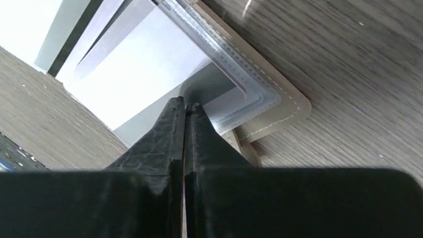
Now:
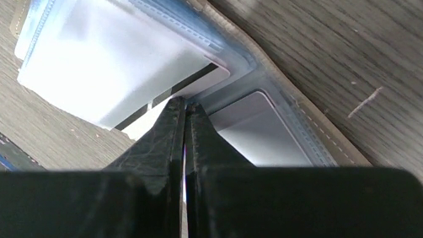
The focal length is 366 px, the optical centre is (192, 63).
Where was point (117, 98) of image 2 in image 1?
[44, 27]
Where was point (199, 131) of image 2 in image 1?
on the gripper
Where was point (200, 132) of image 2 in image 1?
on the gripper
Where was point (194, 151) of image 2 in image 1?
on the gripper
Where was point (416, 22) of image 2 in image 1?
out of view
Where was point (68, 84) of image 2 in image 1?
out of view
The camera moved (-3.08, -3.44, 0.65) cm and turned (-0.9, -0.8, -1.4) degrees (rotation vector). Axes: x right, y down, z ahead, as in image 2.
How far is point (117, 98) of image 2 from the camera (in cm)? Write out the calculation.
Same point in image 1: (44, 27)
Lens distortion: small
Corrected for the turn = (44, 27) rotated by (0.9, 0.8, 1.4) degrees = (51, 18)
Parallax in y = 18 − 98 = -80 px
Pixels from centre = 18 − 63 = -45 px
Depth = (focal length × move down − pixels from centre × move ahead) / parallax = (366 × (-3.44) − (-45) × 0.65) / (-80) = (-1259.04 − (-29.25)) / (-80) = -1229.79 / (-80) = 15.4 cm
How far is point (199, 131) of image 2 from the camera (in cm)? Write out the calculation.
Same point in image 1: it moves with the camera, so can't triangulate
Depth ≈ 10.6 cm
